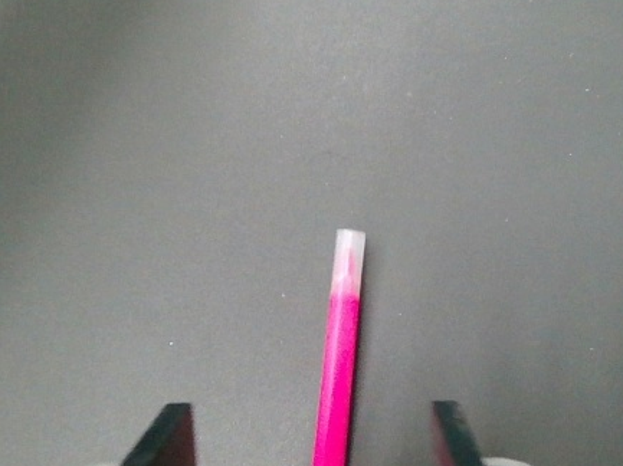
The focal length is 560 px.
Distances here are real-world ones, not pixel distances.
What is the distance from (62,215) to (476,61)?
282mm

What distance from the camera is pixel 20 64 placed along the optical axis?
0.406 meters

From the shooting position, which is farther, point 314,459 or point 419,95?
point 419,95

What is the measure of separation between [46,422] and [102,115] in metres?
0.195

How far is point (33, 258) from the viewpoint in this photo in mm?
343

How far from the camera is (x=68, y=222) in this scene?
35.0 centimetres

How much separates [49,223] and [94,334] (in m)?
0.080

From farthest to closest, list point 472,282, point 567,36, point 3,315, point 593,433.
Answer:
point 567,36
point 3,315
point 472,282
point 593,433

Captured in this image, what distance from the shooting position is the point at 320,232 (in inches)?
12.92

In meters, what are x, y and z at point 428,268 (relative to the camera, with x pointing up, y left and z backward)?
(-0.020, -0.066, -0.311)

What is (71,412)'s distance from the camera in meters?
0.303

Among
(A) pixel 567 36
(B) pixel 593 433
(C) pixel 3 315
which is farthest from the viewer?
(A) pixel 567 36

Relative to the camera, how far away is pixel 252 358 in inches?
11.93

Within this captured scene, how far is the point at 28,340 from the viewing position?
0.322m

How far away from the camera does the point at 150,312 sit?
1.050ft

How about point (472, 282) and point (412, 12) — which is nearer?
point (472, 282)

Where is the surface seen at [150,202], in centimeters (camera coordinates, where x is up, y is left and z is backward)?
(1.9, 9.8, -34.9)

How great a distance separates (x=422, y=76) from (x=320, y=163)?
92 millimetres

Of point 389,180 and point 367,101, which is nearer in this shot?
point 389,180

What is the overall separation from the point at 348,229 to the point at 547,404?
14.3 cm

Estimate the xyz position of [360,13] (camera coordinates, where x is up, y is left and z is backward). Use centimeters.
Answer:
(15.4, -3.5, -39.1)

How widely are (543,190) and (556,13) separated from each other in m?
0.139

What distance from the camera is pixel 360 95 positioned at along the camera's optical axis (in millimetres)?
363
